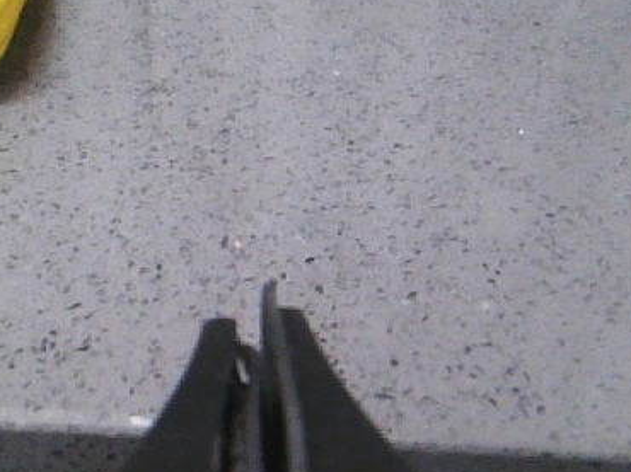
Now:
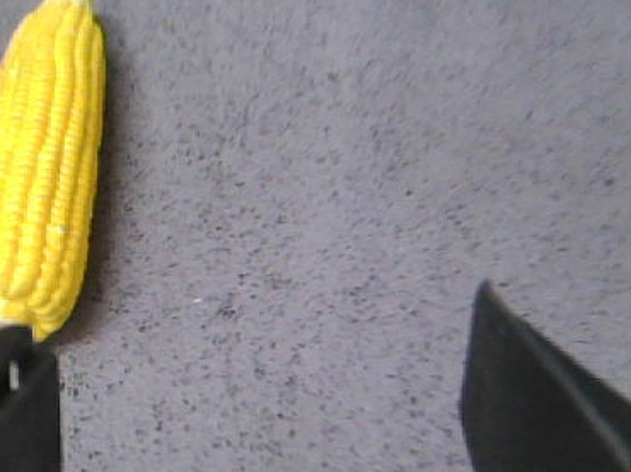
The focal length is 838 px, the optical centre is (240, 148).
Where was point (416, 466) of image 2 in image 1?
[355, 181]
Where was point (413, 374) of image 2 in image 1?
[351, 127]
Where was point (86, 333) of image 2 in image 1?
[9, 99]
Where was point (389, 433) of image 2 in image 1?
[326, 161]
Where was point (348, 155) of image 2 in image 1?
[284, 5]
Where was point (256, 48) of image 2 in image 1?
out of view
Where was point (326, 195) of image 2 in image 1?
[263, 25]
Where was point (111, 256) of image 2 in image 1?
[41, 56]
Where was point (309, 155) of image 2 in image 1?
[246, 4]
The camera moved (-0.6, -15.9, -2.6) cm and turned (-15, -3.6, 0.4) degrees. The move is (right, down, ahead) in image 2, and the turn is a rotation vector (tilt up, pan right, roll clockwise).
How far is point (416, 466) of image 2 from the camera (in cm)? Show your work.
Same point in image 1: (355, 181)
Lens distortion: small
Corrected for the turn = (355, 181) rotated by (15, 3.6, -0.4) degrees = (412, -44)
Disparity in y = -44 − 466 = -510 px
Pixels from centre = -44 − 148 = -192 px
Depth = (focal length × move down − pixels from centre × move ahead) / disparity = (838 × (-15.9) − (-192) × (-2.6)) / (-510) = (-13324.2 − 499.2) / (-510) = -13823.4 / (-510) = 27.1 cm
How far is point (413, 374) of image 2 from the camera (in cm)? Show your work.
Same point in image 1: (351, 127)
Lens distortion: small
Corrected for the turn = (351, 127) rotated by (15, 3.6, -0.4) degrees = (410, -102)
Disparity in y = -102 − 374 = -476 px
Pixels from centre = -102 − 148 = -250 px
Depth = (focal length × move down − pixels from centre × move ahead) / disparity = (838 × (-15.9) − (-250) × (-2.6)) / (-476) = (-13324.2 − 650) / (-476) = -13974.2 / (-476) = 29.4 cm
